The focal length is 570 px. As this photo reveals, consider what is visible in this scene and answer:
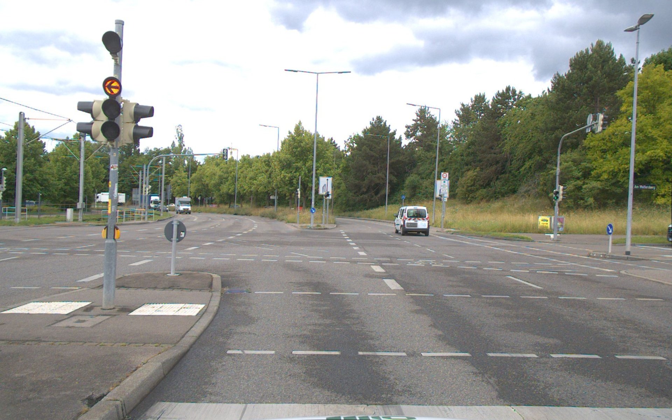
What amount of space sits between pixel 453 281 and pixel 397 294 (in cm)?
230

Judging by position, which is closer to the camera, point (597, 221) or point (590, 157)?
point (597, 221)

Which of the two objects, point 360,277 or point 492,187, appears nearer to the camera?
point 360,277

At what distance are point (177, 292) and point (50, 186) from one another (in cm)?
6960

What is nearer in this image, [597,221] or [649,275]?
[649,275]

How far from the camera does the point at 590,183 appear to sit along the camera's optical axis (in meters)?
47.9

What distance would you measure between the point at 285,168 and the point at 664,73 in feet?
122

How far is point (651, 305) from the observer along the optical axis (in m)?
9.38

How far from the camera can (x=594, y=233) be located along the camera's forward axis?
3748 cm

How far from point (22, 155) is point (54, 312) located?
68.7 meters

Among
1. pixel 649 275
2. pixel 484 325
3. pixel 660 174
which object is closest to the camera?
pixel 484 325

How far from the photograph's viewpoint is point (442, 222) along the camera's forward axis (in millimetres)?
52952

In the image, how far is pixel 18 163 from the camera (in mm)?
66148

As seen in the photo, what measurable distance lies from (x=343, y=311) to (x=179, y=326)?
247cm

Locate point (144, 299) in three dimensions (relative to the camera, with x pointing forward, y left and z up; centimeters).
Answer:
(880, 306, -138)

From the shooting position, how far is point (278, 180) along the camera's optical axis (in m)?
65.6

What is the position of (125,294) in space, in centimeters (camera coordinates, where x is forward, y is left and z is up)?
(930, 356, -139)

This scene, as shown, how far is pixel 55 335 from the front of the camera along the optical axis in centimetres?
646

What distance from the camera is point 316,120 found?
140 ft

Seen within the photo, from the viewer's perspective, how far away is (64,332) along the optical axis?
653 cm

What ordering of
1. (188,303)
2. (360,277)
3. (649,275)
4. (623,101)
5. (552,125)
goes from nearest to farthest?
(188,303) < (360,277) < (649,275) < (623,101) < (552,125)

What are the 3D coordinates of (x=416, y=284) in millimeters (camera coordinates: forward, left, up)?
(11419, -1511, -1507)

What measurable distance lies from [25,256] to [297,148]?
47.2 metres
